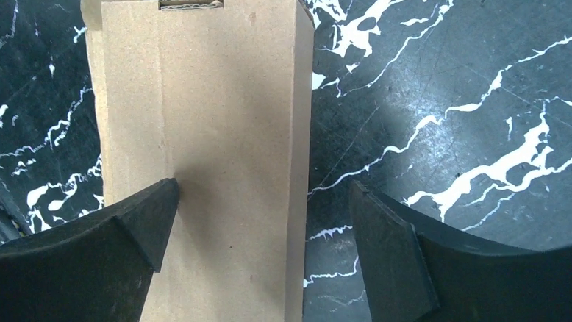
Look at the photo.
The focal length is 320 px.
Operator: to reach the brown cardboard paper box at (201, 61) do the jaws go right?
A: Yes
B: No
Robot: B
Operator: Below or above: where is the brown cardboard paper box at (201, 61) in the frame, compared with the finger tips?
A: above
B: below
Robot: A
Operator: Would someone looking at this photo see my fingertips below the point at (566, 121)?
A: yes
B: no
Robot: A
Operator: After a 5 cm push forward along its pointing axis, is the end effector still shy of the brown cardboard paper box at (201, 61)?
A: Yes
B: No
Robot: B
